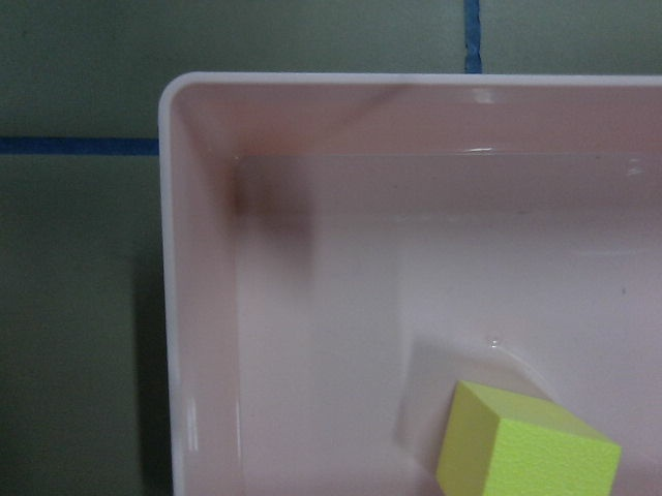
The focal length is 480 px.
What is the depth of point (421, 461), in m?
0.305
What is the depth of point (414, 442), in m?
0.305
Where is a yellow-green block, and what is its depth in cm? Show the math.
Position in the image: (511, 443)
Endpoints: (444, 435), (614, 475)
Size in the image = sqrt((614 - 444)**2 + (475 - 435)**2) = 175 px
Actual size ~ 9.1 cm
Distance from the camera = focal length * actual size / size in the image = 480 * 9.1 / 175 = 25.0 cm
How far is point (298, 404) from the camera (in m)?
0.304
